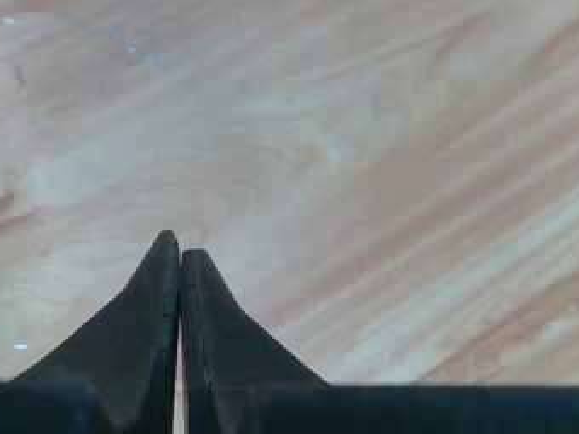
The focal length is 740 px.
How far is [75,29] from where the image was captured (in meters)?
0.23

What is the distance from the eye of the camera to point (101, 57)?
23.1cm

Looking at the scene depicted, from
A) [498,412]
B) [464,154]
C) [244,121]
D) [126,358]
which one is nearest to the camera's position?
[498,412]

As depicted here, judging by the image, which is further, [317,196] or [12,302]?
[317,196]

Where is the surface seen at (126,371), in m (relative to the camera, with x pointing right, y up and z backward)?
(-0.019, -0.018, -0.083)

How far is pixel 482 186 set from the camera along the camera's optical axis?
29.9cm

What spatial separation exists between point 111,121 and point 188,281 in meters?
0.13

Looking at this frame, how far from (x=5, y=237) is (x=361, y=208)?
128 mm

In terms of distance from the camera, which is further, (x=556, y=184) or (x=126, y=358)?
(x=556, y=184)

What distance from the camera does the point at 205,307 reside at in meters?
0.11

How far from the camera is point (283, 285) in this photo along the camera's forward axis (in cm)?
27.2

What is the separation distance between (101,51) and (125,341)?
0.16 meters

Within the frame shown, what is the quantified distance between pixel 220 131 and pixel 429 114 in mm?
83

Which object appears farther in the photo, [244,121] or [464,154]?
[464,154]

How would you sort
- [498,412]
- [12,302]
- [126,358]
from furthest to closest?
[12,302], [126,358], [498,412]

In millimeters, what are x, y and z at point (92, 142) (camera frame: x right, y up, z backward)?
(-65, 25, -235)

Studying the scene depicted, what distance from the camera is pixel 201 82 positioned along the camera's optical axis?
24.6 centimetres

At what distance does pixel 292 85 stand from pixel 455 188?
0.260 ft

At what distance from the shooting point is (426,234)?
293mm

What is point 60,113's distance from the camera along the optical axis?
0.752ft

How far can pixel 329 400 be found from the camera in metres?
0.04

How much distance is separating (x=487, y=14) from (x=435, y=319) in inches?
4.69

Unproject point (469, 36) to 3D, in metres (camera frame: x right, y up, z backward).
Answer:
(0.067, 0.068, -0.285)
